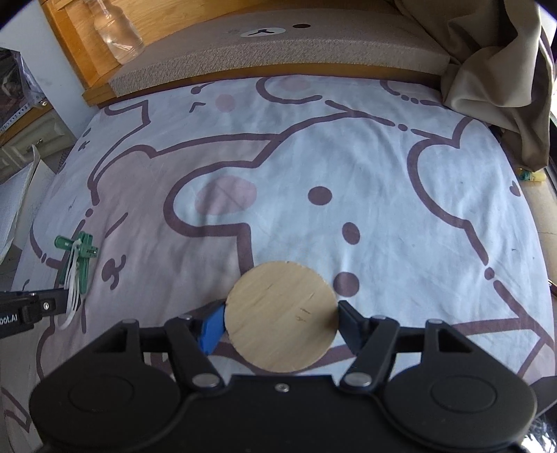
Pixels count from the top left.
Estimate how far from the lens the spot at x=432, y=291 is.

177 millimetres

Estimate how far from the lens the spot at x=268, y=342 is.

123 millimetres

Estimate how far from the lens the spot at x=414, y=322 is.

168 millimetres

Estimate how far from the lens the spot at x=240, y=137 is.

264 millimetres

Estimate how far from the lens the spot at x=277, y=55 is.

288 millimetres

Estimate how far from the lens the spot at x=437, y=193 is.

215 millimetres

